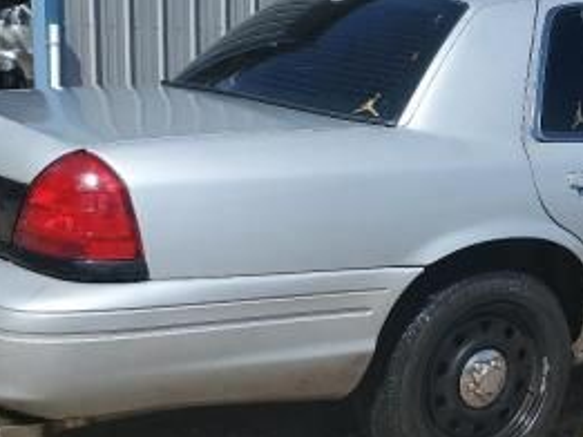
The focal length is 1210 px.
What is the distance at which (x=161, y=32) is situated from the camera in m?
7.66

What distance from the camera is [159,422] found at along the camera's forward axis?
14.7ft

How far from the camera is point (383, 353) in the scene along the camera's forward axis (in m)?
3.69

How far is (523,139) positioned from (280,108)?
80 cm

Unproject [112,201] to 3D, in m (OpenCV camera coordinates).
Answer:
(-0.45, -0.04, 3.19)

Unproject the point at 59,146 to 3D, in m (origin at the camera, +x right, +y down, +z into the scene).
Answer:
(-0.61, -0.19, 3.32)

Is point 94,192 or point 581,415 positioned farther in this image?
point 581,415

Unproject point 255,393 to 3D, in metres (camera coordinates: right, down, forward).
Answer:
(-0.10, 0.50, 3.46)

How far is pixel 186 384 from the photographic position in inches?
130

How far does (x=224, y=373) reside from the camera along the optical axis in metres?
3.35

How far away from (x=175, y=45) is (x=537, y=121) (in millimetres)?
4185

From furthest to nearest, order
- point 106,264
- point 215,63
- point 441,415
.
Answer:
point 215,63, point 441,415, point 106,264

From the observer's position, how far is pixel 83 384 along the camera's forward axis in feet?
10.4

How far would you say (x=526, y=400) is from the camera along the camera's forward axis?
399cm

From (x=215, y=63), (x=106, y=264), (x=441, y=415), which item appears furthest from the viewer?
(x=215, y=63)

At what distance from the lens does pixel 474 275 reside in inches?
148

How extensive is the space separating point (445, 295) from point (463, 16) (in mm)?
946

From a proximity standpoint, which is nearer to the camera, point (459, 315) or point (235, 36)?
point (459, 315)

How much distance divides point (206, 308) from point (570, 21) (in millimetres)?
1730

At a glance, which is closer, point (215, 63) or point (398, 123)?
point (398, 123)

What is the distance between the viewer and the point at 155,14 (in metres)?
7.61

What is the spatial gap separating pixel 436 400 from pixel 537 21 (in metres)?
1.32

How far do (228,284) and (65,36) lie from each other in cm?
433
